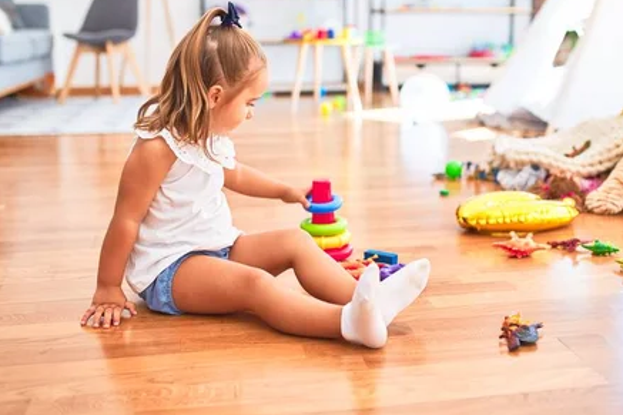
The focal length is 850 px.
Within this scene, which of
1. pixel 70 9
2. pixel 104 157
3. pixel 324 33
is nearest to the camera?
pixel 104 157

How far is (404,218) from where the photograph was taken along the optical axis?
208cm

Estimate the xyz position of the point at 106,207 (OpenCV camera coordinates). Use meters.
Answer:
(-0.53, 0.00, 2.25)

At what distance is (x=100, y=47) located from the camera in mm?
4865

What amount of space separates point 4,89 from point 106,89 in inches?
56.1

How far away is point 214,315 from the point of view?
1415 millimetres

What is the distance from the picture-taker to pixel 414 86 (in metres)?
4.31

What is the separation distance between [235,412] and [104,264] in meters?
0.42

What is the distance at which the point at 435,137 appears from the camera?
3.44 metres

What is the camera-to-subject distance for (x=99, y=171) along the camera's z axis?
276cm

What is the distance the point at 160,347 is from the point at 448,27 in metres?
4.78

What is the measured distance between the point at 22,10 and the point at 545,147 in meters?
3.55

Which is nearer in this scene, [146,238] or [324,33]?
[146,238]

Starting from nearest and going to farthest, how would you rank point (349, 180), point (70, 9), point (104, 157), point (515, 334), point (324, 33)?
point (515, 334) < point (349, 180) < point (104, 157) < point (324, 33) < point (70, 9)

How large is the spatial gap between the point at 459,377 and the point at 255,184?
1.82 feet

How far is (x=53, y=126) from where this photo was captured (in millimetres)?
3874

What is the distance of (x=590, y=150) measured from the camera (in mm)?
2239

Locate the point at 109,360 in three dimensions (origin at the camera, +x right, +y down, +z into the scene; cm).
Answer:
(-29, 22, 125)

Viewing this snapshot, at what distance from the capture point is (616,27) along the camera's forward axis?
10.4 feet

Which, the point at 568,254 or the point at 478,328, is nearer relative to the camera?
the point at 478,328

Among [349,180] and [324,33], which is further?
[324,33]

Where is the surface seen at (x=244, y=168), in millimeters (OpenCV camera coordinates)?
(-120, -69, 1542)

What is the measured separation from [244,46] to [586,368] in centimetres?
69
